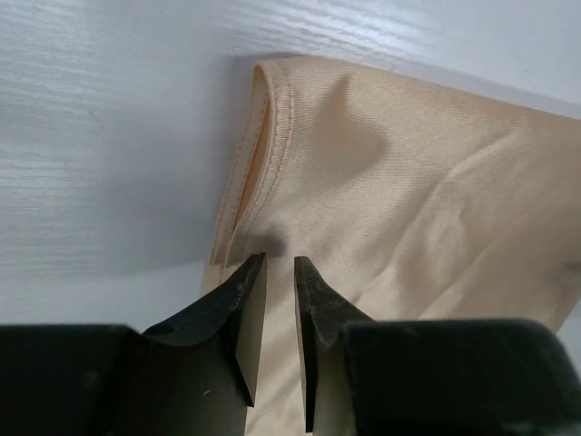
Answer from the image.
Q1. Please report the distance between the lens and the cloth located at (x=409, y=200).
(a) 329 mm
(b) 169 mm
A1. b

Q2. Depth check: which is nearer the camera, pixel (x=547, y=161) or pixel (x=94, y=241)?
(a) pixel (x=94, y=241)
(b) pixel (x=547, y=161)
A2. a

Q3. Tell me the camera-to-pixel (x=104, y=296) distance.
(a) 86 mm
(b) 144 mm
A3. b

